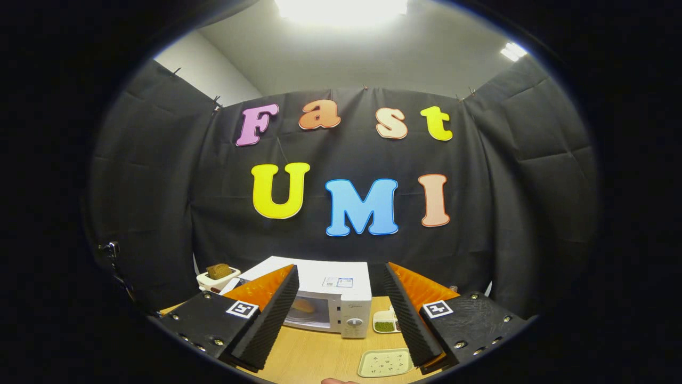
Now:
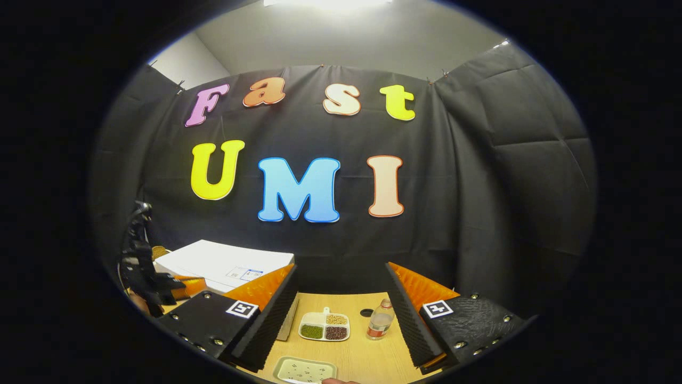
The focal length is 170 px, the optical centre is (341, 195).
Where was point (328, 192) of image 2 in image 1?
[389, 208]
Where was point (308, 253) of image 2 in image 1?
[372, 261]
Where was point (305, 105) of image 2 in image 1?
[359, 129]
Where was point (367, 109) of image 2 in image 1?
[412, 131]
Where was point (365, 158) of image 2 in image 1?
[416, 177]
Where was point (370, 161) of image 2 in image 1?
[420, 179]
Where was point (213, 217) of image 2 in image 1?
[278, 234]
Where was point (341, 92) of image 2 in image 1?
[389, 116]
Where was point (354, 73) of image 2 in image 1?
[395, 96]
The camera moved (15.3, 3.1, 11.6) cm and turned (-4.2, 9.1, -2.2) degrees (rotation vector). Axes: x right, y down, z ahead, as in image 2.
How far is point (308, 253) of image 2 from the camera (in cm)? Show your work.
Match in image 1: (372, 261)
Lens distortion: too large to triangulate
Depth by eye: about 67.0 cm
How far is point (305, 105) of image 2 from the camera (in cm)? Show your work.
Match in image 1: (359, 129)
Lens distortion: too large to triangulate
Depth by eye: about 67.8 cm
